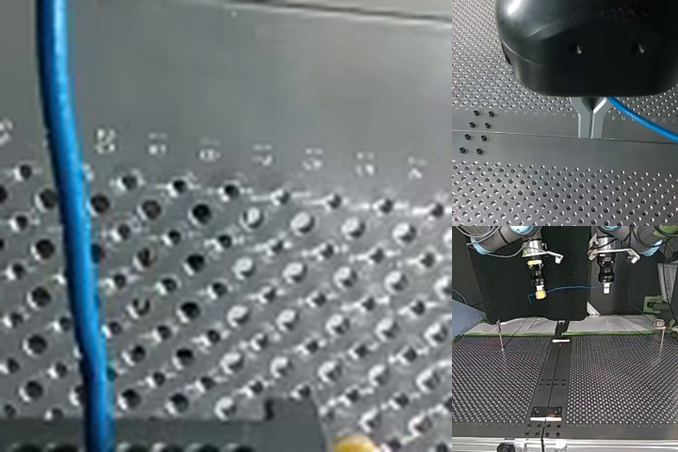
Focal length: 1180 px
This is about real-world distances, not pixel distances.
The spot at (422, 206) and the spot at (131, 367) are 0.132 metres apart.
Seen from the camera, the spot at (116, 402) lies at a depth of 0.494 metres.
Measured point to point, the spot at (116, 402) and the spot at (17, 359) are 0.048 metres apart.
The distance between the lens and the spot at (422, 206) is 0.472 metres.
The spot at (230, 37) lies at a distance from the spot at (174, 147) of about 0.046 metres.
